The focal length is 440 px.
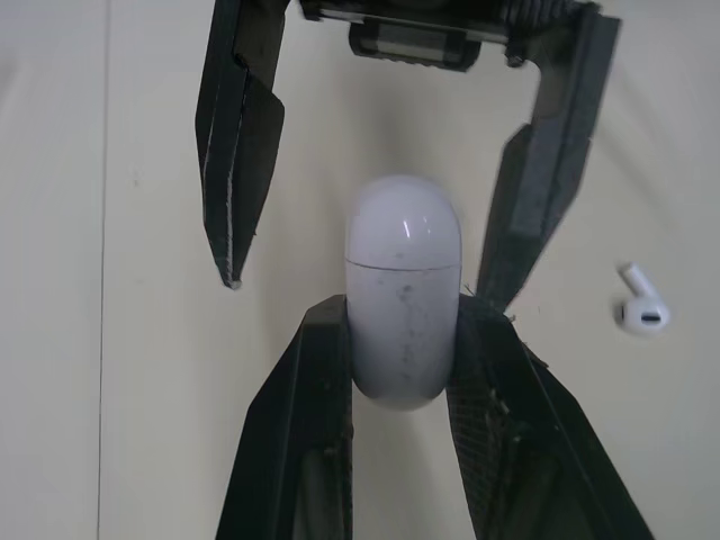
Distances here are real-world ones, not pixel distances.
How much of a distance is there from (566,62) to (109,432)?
0.253 m

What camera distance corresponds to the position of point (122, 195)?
0.287 m

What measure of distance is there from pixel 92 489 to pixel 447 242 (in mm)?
230

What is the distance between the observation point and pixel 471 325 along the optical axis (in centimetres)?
7.7

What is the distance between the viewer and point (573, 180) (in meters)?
0.096

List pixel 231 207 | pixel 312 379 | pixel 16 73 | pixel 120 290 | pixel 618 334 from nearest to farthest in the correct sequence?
pixel 312 379 → pixel 231 207 → pixel 618 334 → pixel 120 290 → pixel 16 73

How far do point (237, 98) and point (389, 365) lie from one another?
0.071 metres

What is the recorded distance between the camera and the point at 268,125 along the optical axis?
117mm

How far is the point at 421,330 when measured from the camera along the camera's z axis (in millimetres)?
77

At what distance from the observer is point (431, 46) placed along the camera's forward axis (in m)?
0.123

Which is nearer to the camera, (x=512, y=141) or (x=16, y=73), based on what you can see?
(x=512, y=141)

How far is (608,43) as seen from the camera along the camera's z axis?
0.094 m

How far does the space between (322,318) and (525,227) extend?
0.051m

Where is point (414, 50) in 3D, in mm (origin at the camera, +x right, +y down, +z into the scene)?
(16, -65, 125)

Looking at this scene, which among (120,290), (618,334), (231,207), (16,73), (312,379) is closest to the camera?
(312,379)

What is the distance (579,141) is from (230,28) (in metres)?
0.085

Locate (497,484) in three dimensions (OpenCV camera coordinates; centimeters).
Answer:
(2.0, 3.1, 6.3)

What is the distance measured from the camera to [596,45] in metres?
0.094

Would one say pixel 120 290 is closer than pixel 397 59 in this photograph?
No

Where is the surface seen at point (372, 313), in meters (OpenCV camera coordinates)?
(0.002, 0.007, 0.077)

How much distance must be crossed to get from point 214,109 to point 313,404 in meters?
0.074

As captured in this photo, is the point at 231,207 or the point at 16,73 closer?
the point at 231,207

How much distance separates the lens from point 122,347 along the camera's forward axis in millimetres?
241
